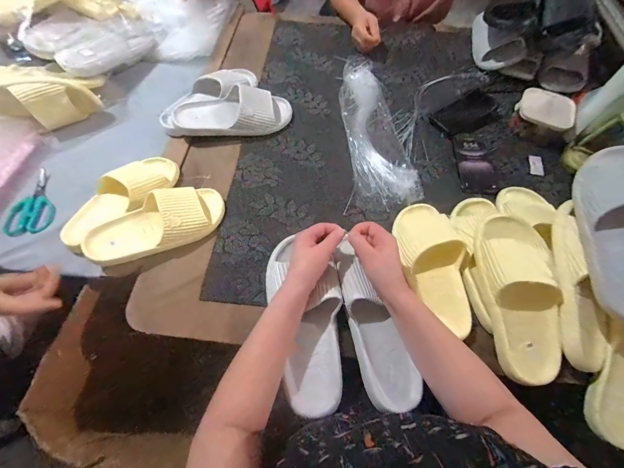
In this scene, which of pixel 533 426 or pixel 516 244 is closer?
pixel 533 426

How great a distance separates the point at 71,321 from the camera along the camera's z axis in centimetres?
54.5

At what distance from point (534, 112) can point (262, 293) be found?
0.705 metres

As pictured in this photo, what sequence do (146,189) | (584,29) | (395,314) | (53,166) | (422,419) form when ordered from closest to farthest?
(422,419)
(395,314)
(146,189)
(53,166)
(584,29)

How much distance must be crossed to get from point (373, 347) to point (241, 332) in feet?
0.727

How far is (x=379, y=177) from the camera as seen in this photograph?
2.064ft

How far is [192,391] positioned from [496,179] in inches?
32.73

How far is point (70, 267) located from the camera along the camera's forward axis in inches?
23.88

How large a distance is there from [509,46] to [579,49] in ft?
0.527

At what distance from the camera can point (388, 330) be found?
1.534 ft

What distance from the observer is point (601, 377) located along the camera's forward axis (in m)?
0.445

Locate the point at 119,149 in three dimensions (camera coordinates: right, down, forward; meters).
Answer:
(-0.474, -0.210, 0.741)

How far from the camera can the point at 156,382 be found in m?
0.651

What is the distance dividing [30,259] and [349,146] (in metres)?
0.667

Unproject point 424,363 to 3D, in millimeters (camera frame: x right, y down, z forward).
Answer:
(159, 184, 426)

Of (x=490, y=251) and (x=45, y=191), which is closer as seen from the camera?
(x=490, y=251)

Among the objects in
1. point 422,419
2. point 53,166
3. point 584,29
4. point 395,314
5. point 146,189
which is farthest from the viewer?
point 584,29

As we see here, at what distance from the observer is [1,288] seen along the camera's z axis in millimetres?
446

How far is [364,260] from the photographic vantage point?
1.491 feet

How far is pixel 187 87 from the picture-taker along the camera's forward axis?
82.6 centimetres

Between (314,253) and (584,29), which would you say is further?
(584,29)

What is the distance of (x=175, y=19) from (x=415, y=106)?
2.390ft

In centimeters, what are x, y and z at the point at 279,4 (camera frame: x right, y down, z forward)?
(-24.3, -173.7, 227.0)
